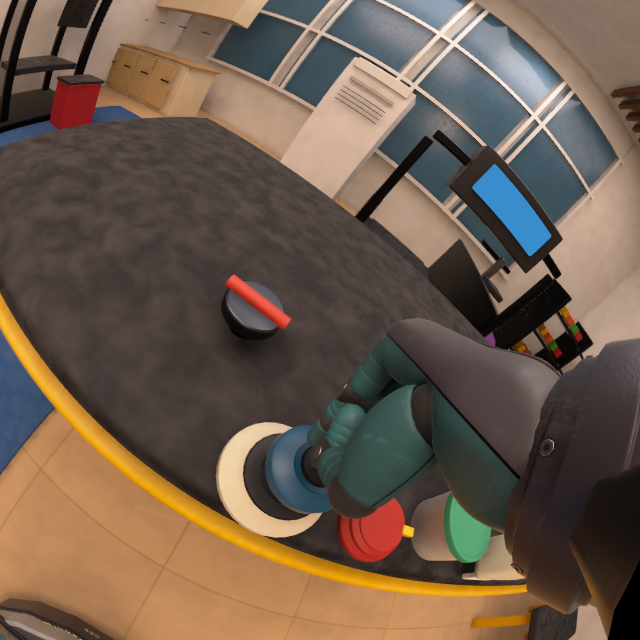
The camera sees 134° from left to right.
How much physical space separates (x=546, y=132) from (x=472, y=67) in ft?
3.927

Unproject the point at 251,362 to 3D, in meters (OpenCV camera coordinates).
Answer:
(-0.073, 0.045, 0.284)

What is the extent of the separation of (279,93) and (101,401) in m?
4.138

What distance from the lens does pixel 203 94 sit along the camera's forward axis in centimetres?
252.1

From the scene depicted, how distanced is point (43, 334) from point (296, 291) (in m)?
0.330

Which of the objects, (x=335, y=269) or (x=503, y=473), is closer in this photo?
(x=503, y=473)

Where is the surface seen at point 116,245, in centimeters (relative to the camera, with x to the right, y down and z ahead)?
(-24.4, -8.9, 25.8)

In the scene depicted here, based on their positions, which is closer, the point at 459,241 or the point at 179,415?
the point at 179,415

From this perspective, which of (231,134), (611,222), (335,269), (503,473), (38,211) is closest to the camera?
(503,473)

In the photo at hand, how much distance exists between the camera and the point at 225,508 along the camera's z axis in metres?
0.177

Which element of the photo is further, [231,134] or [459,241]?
[459,241]

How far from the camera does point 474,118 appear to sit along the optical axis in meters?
2.289

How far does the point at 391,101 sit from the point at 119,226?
2.686 meters

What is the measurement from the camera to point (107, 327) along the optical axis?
0.205m

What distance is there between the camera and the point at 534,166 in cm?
231.0

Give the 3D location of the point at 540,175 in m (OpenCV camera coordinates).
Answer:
(2.798, -1.834, 2.336)

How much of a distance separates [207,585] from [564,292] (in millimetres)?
3842

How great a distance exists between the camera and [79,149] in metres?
0.293

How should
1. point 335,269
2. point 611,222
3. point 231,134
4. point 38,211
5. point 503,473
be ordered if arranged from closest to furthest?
point 503,473, point 38,211, point 335,269, point 231,134, point 611,222

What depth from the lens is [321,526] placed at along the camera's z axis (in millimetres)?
208

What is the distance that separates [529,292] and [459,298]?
2.249ft

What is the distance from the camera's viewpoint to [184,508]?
19.0 cm

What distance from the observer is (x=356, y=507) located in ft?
0.272
